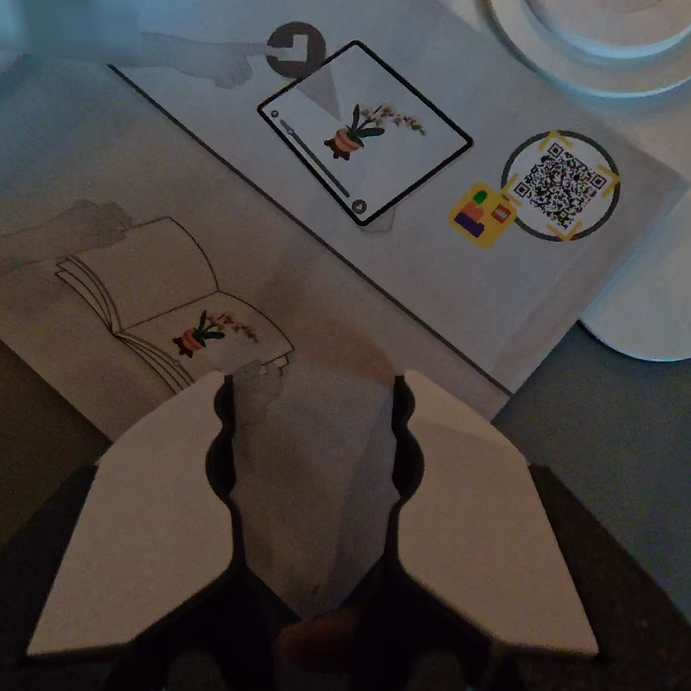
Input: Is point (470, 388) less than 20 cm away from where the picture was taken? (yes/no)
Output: Yes.
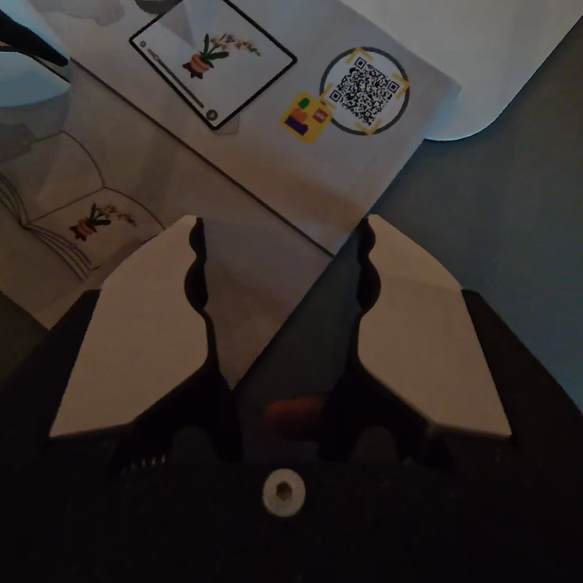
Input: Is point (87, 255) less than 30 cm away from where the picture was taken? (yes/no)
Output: Yes.
